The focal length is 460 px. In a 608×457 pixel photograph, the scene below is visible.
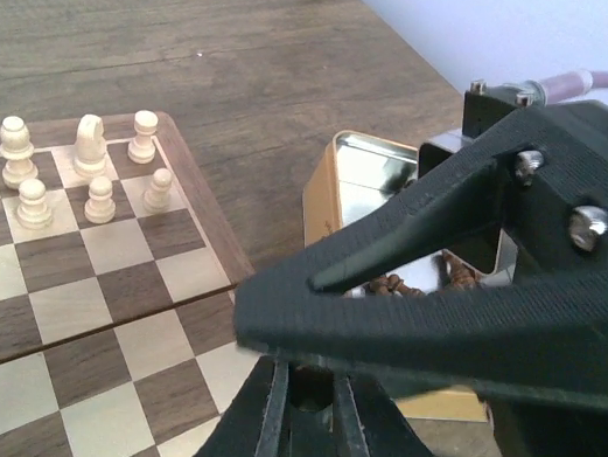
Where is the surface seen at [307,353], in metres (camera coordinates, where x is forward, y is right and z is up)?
(0.078, 0.001, -0.021)

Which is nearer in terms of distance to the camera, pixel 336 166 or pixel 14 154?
pixel 14 154

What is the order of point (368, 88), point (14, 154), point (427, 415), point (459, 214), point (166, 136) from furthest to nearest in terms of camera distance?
1. point (368, 88)
2. point (166, 136)
3. point (427, 415)
4. point (14, 154)
5. point (459, 214)

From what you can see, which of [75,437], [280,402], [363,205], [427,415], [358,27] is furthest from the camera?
[358,27]

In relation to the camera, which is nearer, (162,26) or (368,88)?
(162,26)

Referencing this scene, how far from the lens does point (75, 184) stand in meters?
0.262

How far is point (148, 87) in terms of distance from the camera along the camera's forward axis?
1.205ft

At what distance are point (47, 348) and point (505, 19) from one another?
0.577 metres

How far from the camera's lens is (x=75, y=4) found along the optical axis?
0.396m

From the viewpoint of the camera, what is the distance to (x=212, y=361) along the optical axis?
9.09 inches

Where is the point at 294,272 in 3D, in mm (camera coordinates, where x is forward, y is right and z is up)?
(91, -2, -9)

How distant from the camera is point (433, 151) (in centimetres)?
16.5

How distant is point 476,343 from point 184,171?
257 millimetres

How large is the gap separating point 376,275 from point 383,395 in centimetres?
2.9

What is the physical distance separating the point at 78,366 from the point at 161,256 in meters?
0.070

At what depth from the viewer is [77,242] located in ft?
0.793

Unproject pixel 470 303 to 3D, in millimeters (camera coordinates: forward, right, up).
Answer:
(71, 26, -12)

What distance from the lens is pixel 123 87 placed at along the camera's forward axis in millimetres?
357

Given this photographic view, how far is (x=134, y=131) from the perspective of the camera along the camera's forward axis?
0.987ft

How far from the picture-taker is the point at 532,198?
0.293 ft

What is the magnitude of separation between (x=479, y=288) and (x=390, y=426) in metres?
0.025

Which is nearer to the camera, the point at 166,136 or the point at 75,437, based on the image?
the point at 75,437
